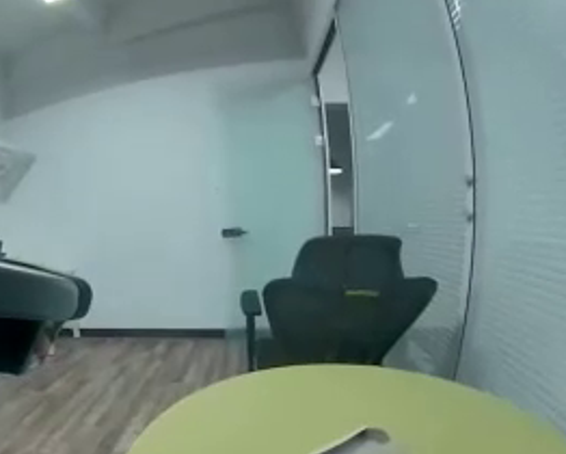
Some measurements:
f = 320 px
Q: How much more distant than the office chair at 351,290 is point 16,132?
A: 1.79m
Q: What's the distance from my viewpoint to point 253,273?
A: 3.06m
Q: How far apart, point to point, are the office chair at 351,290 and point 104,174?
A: 2.76m
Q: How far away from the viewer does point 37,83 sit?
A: 2.76m
